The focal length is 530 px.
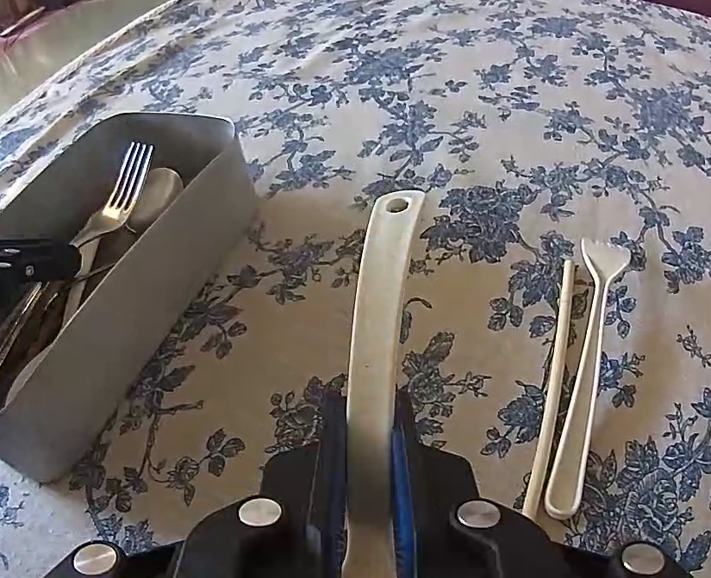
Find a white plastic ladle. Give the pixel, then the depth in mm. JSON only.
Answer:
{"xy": [384, 284], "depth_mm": 132}

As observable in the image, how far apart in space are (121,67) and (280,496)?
572mm

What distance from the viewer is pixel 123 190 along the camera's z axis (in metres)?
0.29

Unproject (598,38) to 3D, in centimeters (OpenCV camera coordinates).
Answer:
(22.7, -23.5, 42.2)

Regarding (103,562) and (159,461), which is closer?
(103,562)

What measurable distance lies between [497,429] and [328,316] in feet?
0.30

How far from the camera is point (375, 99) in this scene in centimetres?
36.6

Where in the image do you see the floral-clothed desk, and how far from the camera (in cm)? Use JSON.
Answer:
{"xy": [630, 112], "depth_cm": 33.1}

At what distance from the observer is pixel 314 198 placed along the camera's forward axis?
0.30 metres

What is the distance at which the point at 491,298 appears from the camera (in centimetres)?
23.7

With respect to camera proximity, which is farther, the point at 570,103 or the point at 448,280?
the point at 570,103

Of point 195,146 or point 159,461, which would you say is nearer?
point 159,461

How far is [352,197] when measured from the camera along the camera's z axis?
298mm

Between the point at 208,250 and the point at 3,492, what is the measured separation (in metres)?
0.16

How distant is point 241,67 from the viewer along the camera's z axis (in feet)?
1.48

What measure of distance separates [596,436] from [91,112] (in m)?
0.49

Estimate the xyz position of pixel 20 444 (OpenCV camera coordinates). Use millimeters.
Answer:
(-133, 62, 175)

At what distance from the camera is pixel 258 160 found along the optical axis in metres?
0.34

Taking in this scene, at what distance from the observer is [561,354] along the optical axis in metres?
0.21
